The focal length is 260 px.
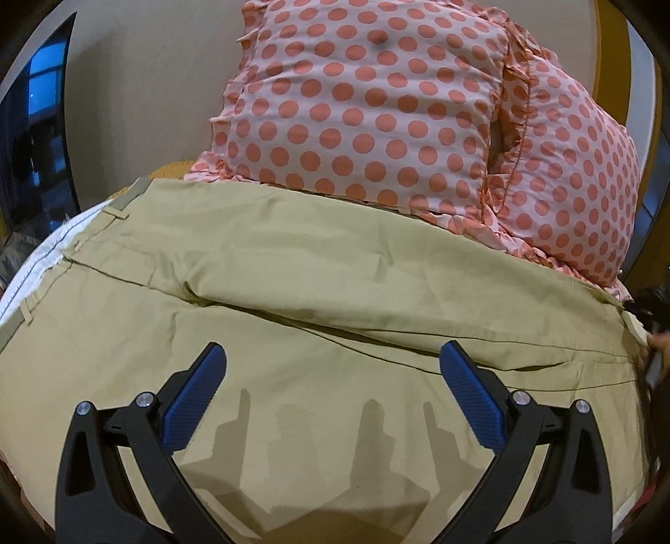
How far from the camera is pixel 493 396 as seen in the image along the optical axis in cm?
6.7

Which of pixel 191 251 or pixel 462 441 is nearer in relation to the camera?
pixel 462 441

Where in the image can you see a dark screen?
(34, 138)

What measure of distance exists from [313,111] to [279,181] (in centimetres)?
11.3

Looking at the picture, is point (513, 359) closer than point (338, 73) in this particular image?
Yes

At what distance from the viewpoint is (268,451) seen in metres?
0.110

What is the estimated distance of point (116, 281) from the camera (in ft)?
0.539

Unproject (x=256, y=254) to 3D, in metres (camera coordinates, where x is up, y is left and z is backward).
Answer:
(0.016, 0.063, -0.203)

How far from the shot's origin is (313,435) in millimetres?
122

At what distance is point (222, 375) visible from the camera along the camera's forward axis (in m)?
0.103

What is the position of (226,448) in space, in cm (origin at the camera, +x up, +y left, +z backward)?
(-9.3, 5.7, -10.4)

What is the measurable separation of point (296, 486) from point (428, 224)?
0.908ft

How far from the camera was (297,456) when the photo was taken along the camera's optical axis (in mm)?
111

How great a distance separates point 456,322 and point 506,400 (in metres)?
0.122

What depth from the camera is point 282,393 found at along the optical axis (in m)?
0.136

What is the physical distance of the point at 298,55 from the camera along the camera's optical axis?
0.266 m

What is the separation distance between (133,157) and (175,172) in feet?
0.879

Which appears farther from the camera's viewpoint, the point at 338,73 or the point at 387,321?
the point at 338,73
